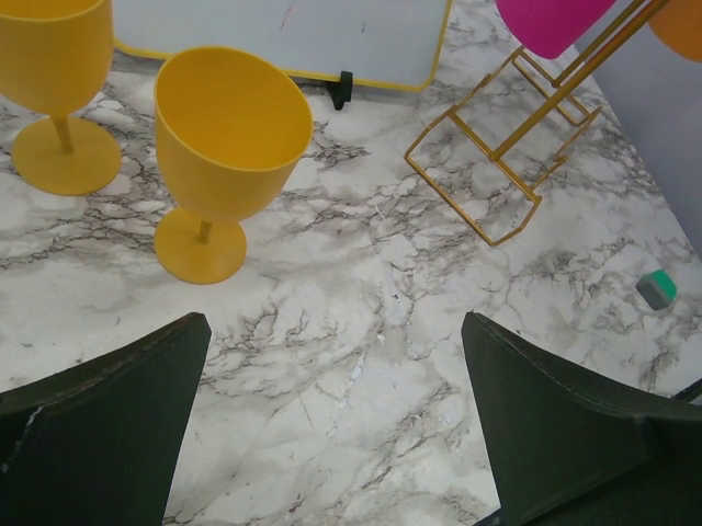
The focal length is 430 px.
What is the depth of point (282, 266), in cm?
38.6
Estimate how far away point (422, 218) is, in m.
0.478
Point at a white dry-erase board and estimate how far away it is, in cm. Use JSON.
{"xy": [384, 41], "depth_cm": 47.1}
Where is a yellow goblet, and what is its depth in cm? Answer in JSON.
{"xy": [235, 125], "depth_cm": 27.8}
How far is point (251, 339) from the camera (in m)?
0.350
